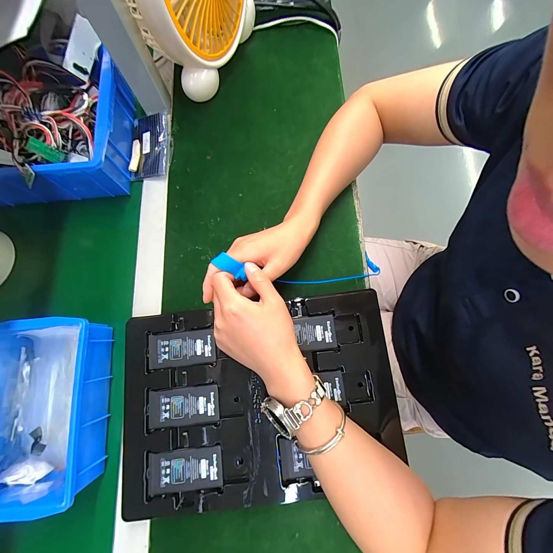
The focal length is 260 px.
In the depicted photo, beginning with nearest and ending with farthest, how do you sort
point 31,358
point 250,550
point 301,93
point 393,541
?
1. point 393,541
2. point 250,550
3. point 31,358
4. point 301,93

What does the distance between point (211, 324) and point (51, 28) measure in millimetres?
490

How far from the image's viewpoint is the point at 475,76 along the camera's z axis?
259 mm

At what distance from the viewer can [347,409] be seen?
308 millimetres

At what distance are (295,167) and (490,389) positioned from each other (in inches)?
14.66

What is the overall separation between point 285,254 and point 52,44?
1.581 feet

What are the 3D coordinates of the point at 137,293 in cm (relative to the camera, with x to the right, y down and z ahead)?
(-20.4, 2.4, 37.4)

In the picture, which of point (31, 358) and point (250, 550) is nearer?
point (250, 550)

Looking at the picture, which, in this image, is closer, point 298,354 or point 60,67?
point 298,354

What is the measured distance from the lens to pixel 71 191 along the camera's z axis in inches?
15.40

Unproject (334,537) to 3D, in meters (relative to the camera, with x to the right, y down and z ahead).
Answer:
(0.069, 0.308, 0.301)

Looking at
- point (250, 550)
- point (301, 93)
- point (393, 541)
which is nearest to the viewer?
point (393, 541)

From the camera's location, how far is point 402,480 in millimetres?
245

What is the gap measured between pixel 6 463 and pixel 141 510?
183 millimetres

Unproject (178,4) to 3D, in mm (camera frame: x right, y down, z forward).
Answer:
(-129, -360, 338)

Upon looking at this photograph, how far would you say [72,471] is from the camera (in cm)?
27.7

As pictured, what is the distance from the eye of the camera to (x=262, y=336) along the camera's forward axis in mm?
258

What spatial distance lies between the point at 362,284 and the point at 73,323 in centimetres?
37.6

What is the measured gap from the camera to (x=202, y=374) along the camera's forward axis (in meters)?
0.324

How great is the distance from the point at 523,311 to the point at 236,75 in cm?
53.2

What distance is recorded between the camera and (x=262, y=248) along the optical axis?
29.2 centimetres

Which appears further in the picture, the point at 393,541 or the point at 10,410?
the point at 10,410

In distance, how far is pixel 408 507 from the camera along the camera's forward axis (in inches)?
9.25
